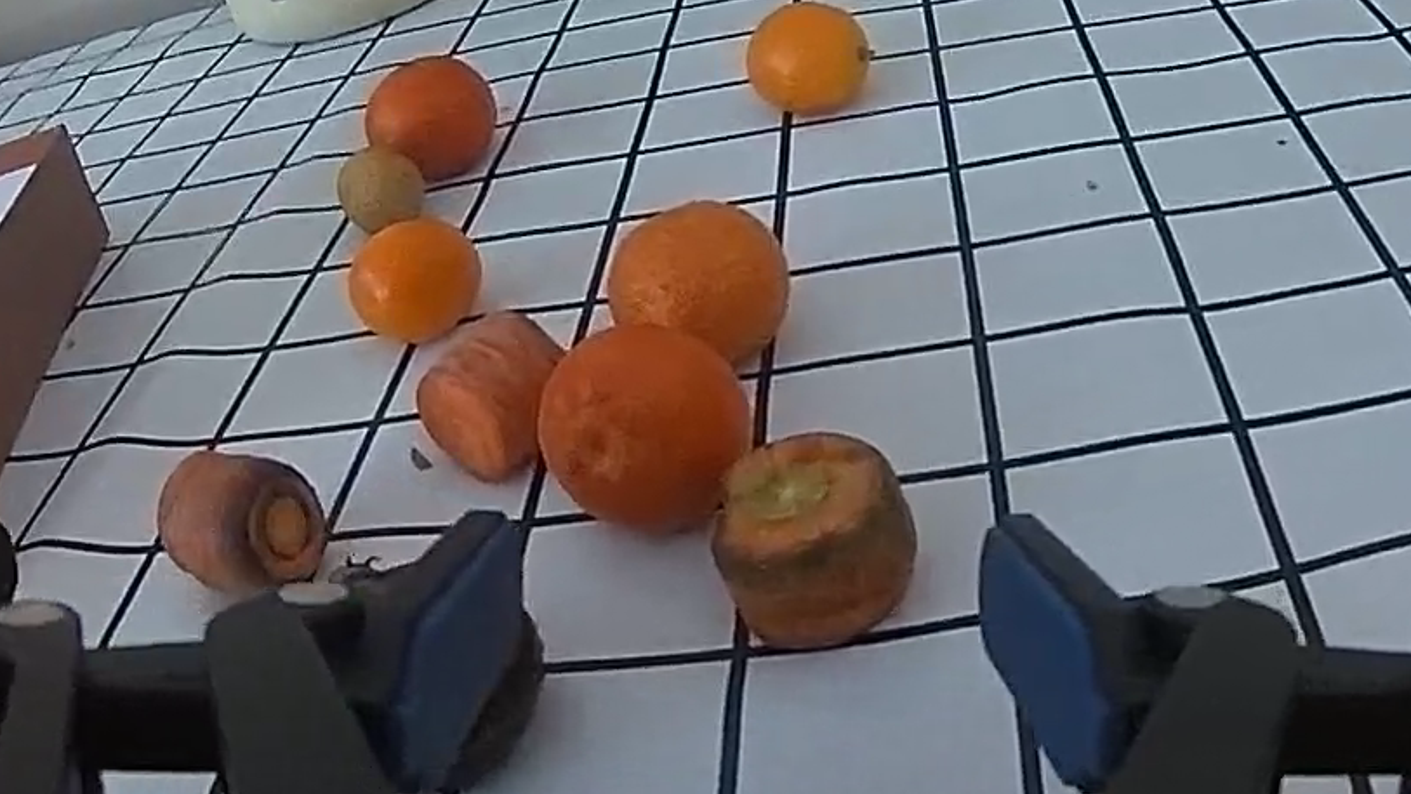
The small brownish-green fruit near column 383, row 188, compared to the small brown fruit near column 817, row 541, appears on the left side in the image.
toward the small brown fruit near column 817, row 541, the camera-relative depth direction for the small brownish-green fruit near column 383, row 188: closer
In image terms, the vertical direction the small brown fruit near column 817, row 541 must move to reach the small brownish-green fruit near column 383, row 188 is up.
